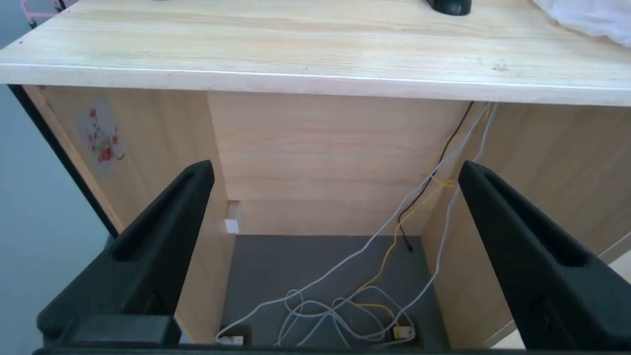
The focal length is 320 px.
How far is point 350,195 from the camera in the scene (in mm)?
1130

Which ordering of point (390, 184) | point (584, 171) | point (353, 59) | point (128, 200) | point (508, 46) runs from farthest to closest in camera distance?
point (390, 184)
point (584, 171)
point (128, 200)
point (508, 46)
point (353, 59)

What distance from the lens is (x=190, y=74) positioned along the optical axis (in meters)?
0.282

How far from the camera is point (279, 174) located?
104.5 centimetres

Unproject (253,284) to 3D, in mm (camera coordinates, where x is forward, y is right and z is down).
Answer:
(1142, -212, 353)

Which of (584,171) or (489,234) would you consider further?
(584,171)

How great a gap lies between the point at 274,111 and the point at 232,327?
0.703 metres

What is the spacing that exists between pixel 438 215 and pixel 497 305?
0.372 m

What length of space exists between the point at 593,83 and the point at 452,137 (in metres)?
0.649

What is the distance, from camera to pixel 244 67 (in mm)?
290

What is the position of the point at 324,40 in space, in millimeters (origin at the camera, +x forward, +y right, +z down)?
(340, 11, -150)

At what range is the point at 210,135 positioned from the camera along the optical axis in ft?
2.882

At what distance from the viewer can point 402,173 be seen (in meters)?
1.055

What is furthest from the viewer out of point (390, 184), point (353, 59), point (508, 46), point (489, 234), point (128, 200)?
point (390, 184)

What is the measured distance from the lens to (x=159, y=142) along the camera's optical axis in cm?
56.3

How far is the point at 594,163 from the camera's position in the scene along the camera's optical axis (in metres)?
0.574

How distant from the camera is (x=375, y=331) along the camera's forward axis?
1074 millimetres

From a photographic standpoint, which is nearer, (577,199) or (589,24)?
(589,24)

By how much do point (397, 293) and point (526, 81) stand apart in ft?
3.210

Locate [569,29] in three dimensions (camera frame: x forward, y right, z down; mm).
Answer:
(407, 323, -196)

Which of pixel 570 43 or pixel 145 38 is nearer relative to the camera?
pixel 145 38

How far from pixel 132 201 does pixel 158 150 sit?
112 mm

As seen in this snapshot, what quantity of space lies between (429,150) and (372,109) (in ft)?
0.793
